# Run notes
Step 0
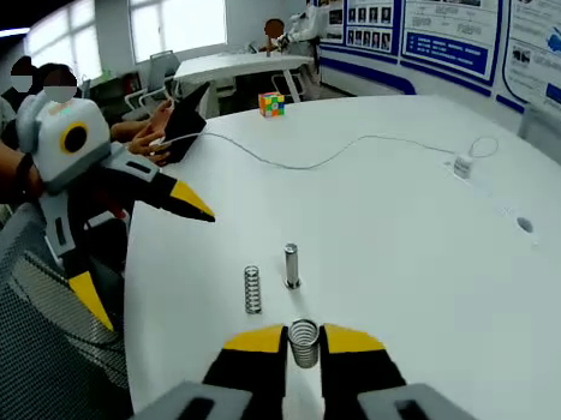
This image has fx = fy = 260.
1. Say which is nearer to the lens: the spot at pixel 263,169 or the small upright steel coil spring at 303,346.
the small upright steel coil spring at 303,346
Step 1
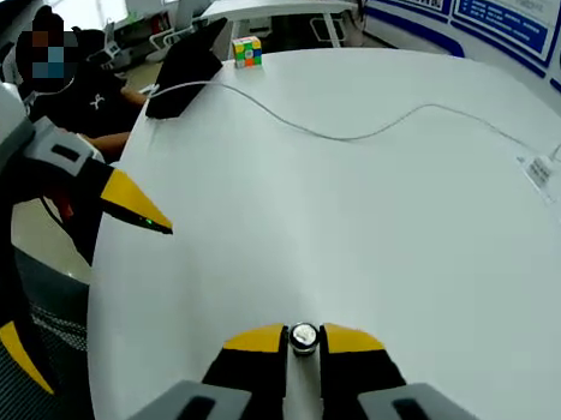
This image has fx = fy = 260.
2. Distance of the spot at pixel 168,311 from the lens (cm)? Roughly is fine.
about 18 centimetres
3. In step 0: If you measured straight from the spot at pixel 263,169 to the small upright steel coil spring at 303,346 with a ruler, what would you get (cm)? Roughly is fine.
about 36 centimetres
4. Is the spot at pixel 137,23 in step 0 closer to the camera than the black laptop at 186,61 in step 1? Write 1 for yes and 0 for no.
0
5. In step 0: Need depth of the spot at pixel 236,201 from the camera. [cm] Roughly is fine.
about 37 centimetres
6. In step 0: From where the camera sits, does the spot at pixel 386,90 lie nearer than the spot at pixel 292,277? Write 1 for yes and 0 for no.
0
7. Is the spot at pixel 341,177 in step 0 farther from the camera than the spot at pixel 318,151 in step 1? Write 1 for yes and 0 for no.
1
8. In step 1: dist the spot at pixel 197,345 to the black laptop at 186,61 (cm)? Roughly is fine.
about 42 centimetres
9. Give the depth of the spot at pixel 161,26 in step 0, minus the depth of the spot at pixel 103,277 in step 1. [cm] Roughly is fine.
271 centimetres
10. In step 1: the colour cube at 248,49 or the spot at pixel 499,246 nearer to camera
the spot at pixel 499,246
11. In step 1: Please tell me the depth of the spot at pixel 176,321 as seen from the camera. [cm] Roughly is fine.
about 18 centimetres
